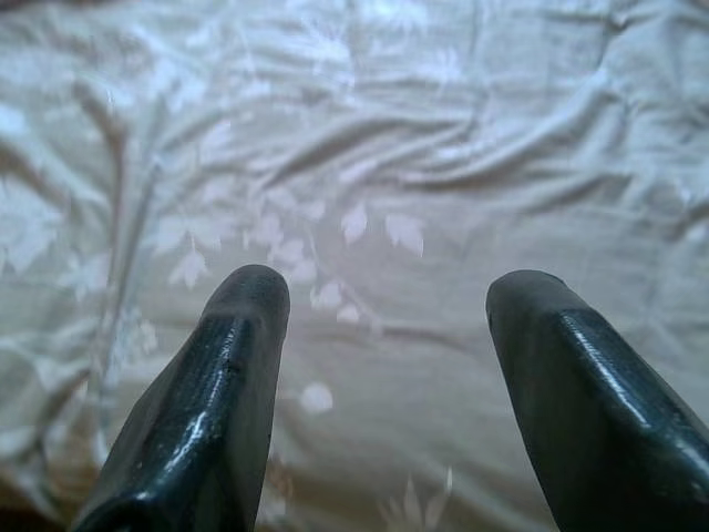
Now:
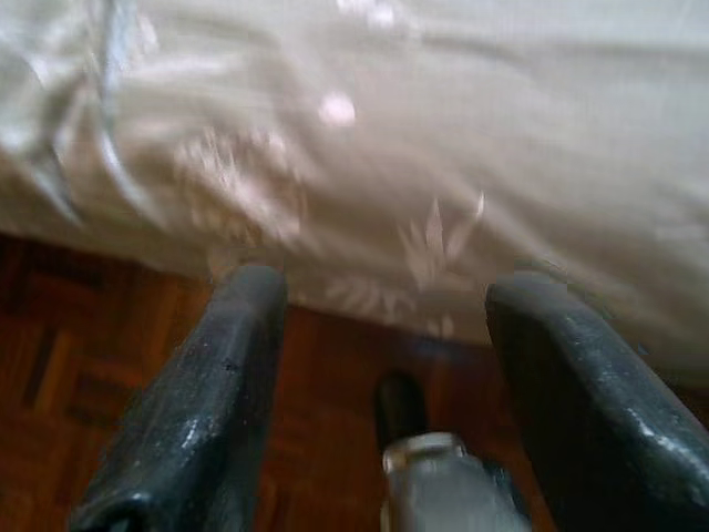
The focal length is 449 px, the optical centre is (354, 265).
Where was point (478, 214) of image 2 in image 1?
[448, 488]
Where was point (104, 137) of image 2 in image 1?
[98, 434]
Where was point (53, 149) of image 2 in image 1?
[43, 445]
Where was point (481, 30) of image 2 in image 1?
[429, 322]
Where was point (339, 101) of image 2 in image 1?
[319, 391]
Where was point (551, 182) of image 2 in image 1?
[506, 452]
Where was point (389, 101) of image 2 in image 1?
[360, 387]
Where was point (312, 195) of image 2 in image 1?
[298, 478]
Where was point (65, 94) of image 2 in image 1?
[65, 394]
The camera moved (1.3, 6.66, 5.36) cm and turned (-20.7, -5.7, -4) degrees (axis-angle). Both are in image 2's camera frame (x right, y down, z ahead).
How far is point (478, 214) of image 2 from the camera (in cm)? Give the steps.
Same point in image 1: (448, 488)
Lens distortion: small
Corrected for the turn = (448, 488) rotated by (20.7, 5.7, 4) degrees = (474, 319)
Disparity in y = 319 − 214 = 105 px
Pixels from centre = 319 − 265 = 54 px
Depth = (focal length × move down − pixels from centre × move ahead) / disparity = (449 × 6.66 − 54 × 5.36) / 105 = (2990.34 − 289.44) / 105 = 2700.9 / 105 = 25.7 cm
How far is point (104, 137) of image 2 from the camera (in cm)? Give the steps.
Same point in image 1: (98, 434)
Lens distortion: small
Corrected for the turn = (98, 434) rotated by (20.7, 5.7, 4) degrees = (162, 246)
Disparity in y = 246 − 137 = 109 px
Pixels from centre = 246 − 265 = -19 px
Depth = (focal length × move down − pixels from centre × move ahead) / disparity = (449 × 6.66 − (-19) × 5.36) / 109 = (2990.34 − (-101.84)) / 109 = 3092.18 / 109 = 28.4 cm
